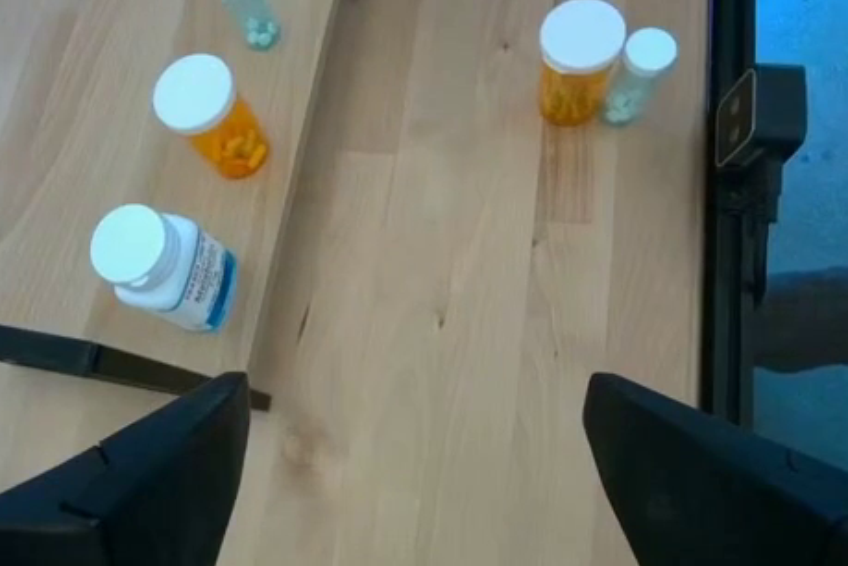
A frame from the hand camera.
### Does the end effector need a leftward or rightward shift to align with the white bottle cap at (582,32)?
right

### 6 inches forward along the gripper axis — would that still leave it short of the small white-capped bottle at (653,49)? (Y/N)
Y

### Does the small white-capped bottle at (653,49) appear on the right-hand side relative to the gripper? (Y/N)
Y

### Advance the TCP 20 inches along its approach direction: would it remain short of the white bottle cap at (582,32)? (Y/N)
N

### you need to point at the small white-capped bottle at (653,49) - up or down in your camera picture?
up

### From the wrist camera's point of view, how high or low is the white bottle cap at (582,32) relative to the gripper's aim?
up: 3.4 inches

